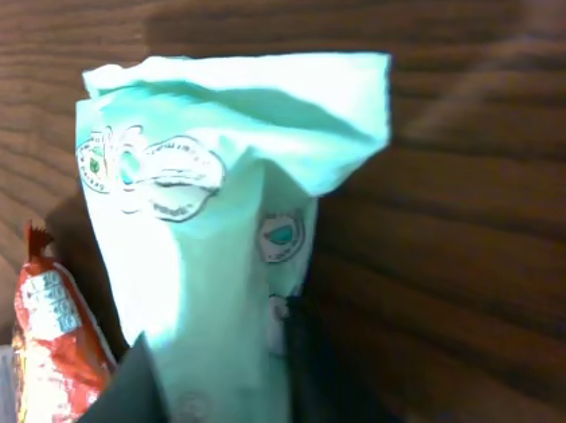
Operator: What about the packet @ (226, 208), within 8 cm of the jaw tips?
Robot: yes
